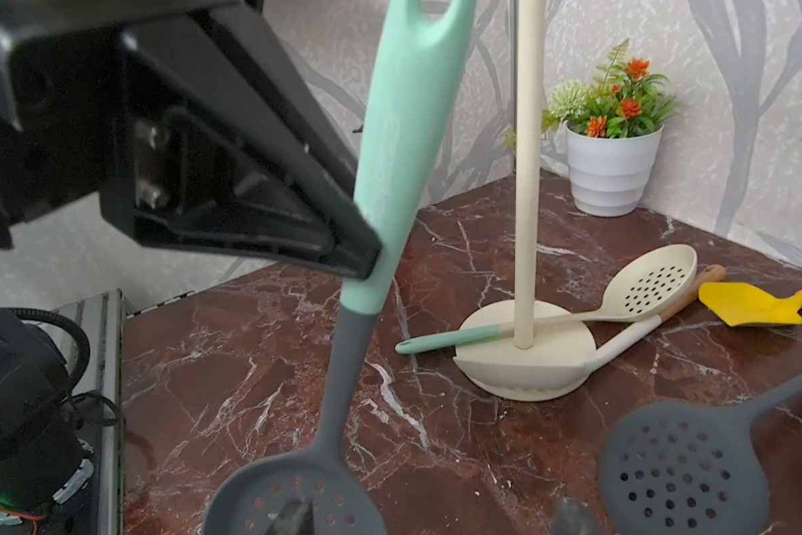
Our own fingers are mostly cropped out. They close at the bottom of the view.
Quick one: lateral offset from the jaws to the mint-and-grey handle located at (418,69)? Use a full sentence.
In the left-right direction, the mint-and-grey handle located at (418,69) is displaced from the claw by 3mm to the left.
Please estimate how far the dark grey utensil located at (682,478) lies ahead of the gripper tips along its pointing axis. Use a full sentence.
Along where the gripper points, the separation between its tips and the dark grey utensil located at (682,478) is 147mm.
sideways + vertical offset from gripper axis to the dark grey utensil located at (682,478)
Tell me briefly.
Move 166mm to the right and 166mm down.
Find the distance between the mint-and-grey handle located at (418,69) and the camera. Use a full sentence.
Relative to the camera, the mint-and-grey handle located at (418,69) sits at a depth of 105mm.
